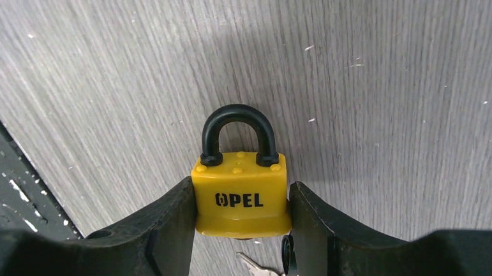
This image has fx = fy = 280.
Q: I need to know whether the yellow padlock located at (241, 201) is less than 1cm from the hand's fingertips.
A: no
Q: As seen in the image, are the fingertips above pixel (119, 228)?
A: yes
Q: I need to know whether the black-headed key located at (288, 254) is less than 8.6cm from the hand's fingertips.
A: yes
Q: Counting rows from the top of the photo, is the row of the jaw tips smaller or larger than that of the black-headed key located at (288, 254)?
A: smaller
